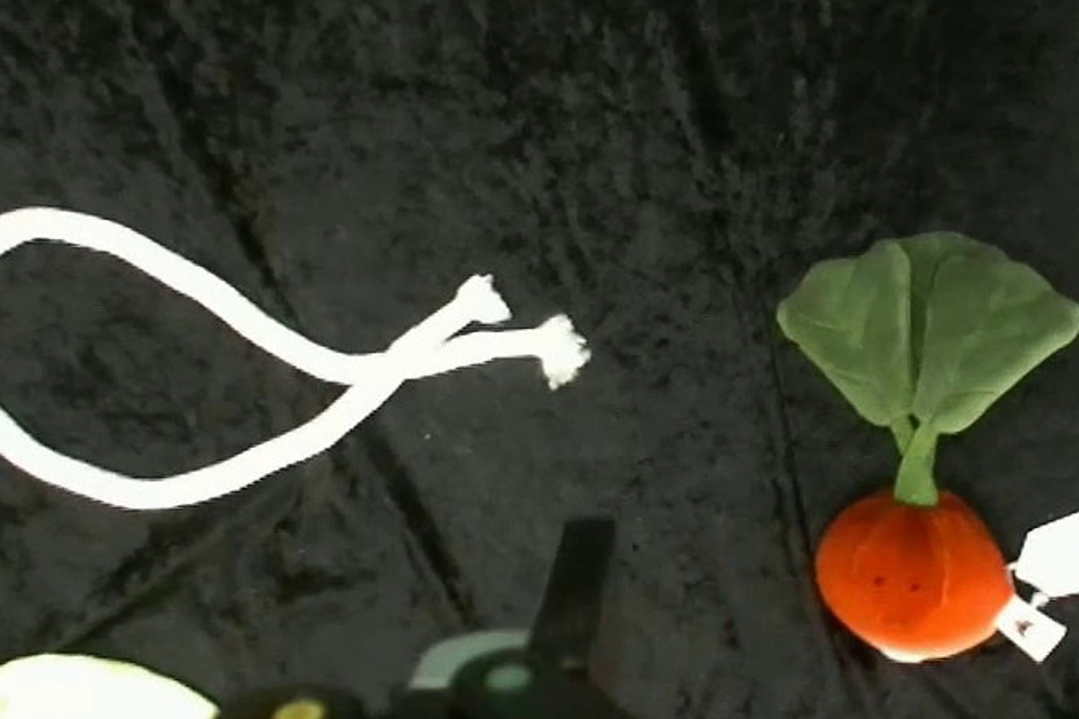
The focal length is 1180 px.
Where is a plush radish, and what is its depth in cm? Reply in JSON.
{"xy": [912, 576], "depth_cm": 49.1}
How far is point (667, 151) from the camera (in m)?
0.530
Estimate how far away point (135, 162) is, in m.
0.539
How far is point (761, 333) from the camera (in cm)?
54.3
